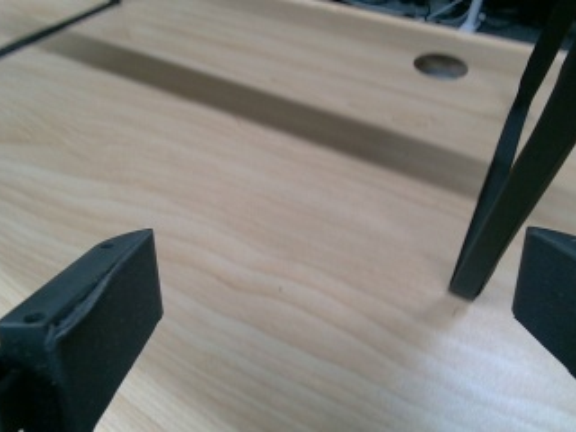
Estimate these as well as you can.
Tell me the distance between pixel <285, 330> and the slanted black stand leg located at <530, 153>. About 12.5 cm.
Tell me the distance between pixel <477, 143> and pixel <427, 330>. About 15.0 cm.
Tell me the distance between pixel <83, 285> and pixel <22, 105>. About 30.8 cm.
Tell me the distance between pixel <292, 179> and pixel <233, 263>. About 7.0 cm.
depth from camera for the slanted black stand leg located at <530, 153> I'd say 13.3 cm.
